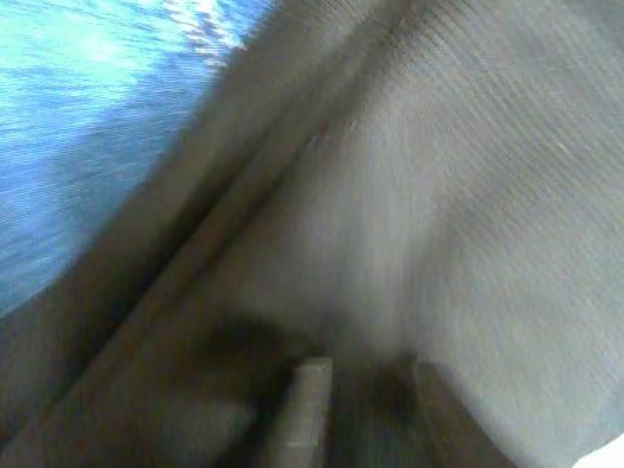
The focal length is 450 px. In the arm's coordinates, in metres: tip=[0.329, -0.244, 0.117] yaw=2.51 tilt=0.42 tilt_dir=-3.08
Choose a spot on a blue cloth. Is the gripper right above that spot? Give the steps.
Blue cloth: pixel (73, 52)
Going straight down, the gripper lands at: (351, 360)
Gap right in the image: about -0.057 m
Gap up in the image: about 0.068 m
Image right, in the arm's axes = (cos(yaw), sin(yaw)) = (cos(2.51), sin(2.51)) = (-0.807, 0.590)
Image up, in the arm's axes = (-sin(yaw), cos(yaw)) = (-0.590, -0.807)
Move = gap right * image right + gap up * image up = -0.057 * (-0.807, 0.590) + 0.068 * (-0.590, -0.807) = (0.006, -0.089) m
Goal = tip + move = (0.329, -0.244) + (0.006, -0.089) = (0.335, -0.333) m
Length of the move = sqrt(0.006^2 + (-0.089)^2) = 0.089 m
Lined up (within 0.02 m)? 0.089 >= 0.02, so no
